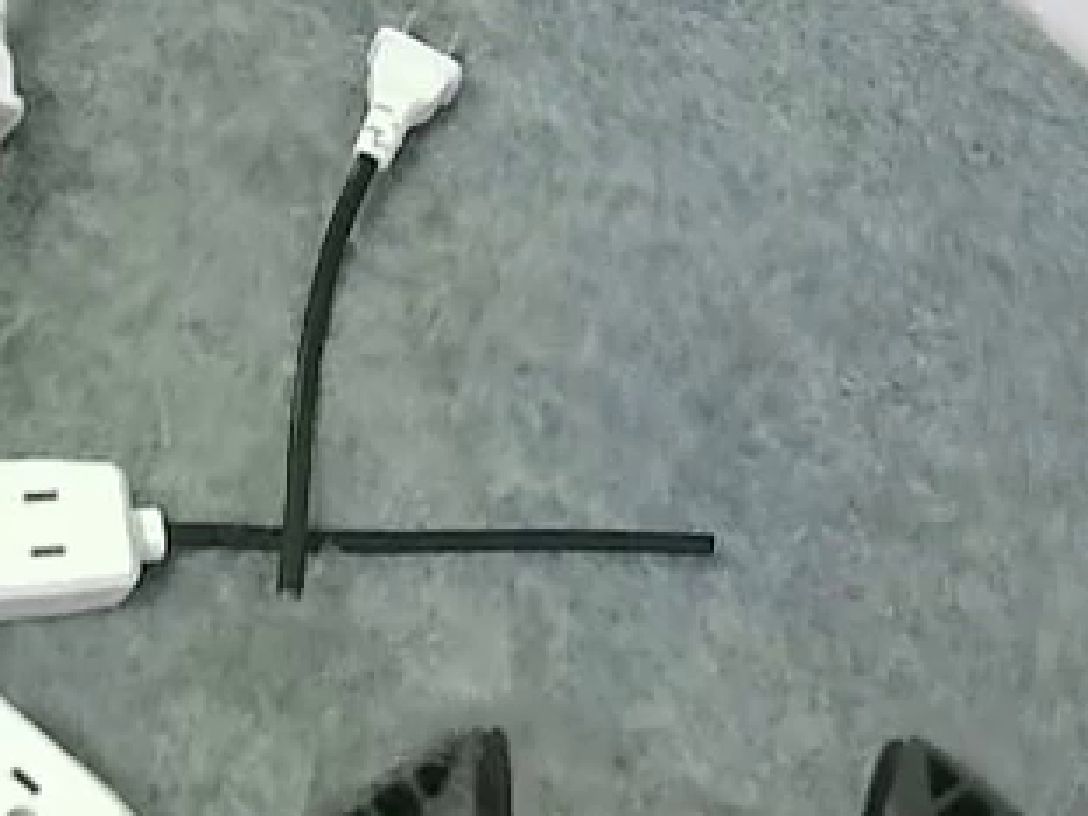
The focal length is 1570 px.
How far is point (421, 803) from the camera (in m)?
0.12
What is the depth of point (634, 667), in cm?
37.8
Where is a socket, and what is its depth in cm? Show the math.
Location: (36, 534)
Opposite edges: (11, 460), (23, 617)
Span in the image = √((23 − 11)² + (617 − 460)²) = 157 px
Real span ≈ 3.2 cm
Depth = focal length × real span / span in the image = 1570 × 3.2 / 157 = 32.0 cm
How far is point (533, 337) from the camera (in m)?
0.41
